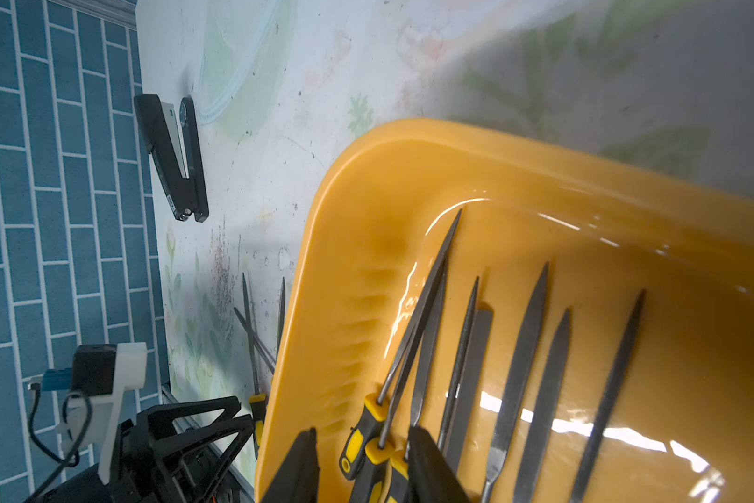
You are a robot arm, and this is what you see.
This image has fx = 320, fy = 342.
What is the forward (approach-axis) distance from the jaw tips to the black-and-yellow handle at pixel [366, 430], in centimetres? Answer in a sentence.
Moving straight along its axis, the tool tip reaches the level of the black-and-yellow handle at pixel [366, 430] after 6.4 centimetres.
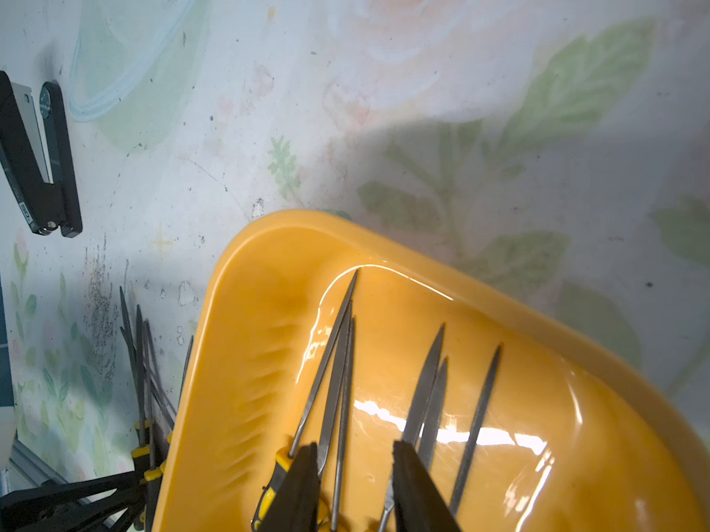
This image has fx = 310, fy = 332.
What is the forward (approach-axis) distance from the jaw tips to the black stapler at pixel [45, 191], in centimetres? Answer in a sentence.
Moving straight along its axis, the tool tip reaches the level of the black stapler at pixel [45, 191] after 24.7 centimetres.
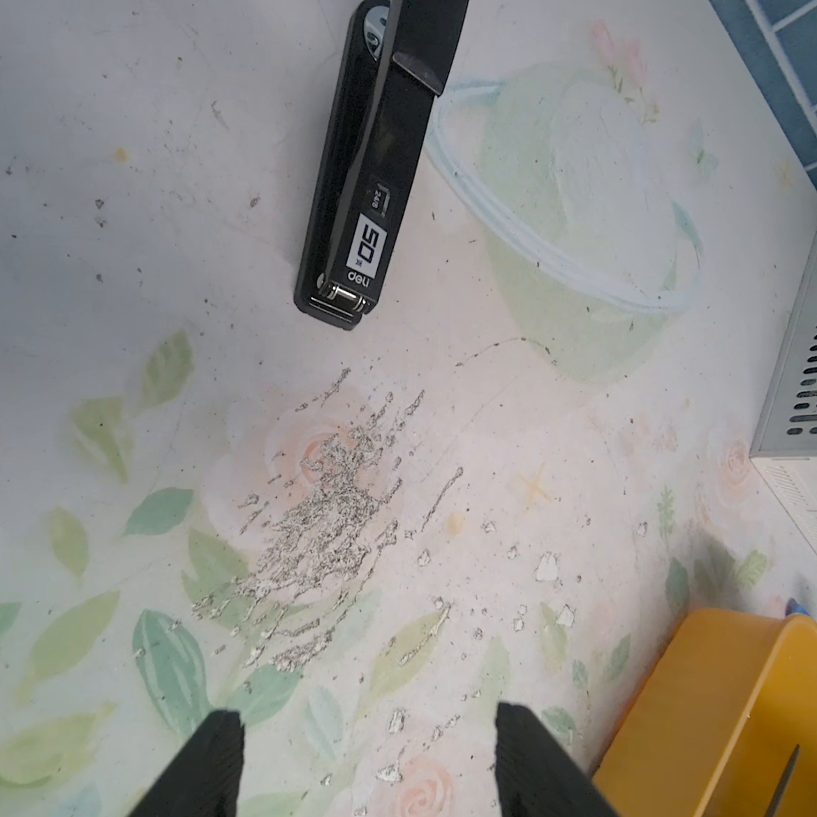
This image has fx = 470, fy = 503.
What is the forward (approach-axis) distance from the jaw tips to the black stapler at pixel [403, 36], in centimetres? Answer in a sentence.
Moving straight along its axis, the tool tip reaches the level of the black stapler at pixel [403, 36] after 16.2 centimetres.
